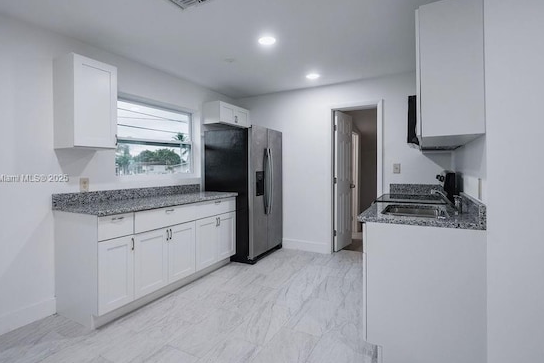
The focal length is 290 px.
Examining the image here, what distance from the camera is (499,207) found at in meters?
1.59

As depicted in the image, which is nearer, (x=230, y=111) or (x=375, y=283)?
(x=375, y=283)

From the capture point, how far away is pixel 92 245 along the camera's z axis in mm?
2151

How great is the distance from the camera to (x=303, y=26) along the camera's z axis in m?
2.48

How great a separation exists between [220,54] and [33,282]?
2.69 m

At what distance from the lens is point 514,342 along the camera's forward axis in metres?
1.57

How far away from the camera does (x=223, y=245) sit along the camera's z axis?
3621 millimetres

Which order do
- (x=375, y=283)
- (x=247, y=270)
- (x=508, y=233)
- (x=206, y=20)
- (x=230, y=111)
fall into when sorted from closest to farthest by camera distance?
(x=508, y=233) → (x=375, y=283) → (x=206, y=20) → (x=247, y=270) → (x=230, y=111)

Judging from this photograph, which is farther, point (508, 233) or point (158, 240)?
point (158, 240)

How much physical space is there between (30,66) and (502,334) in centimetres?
369

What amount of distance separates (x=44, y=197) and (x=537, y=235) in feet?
11.0

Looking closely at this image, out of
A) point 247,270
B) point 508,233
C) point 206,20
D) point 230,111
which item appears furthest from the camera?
point 230,111

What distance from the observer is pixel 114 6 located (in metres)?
2.08

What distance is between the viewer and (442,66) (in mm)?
1736

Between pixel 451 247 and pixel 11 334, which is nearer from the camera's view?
pixel 451 247

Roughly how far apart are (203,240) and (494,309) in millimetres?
2548

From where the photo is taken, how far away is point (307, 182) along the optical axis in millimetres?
4403

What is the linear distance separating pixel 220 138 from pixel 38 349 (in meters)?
2.83

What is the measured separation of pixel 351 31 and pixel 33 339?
11.5 feet

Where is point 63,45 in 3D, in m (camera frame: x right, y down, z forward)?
(-1.86, -1.21, 2.51)

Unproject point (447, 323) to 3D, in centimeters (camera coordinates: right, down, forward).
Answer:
(98, 80, 170)

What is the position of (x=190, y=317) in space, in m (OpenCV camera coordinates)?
(-0.68, 1.12, 2.40)

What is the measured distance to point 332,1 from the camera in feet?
6.96
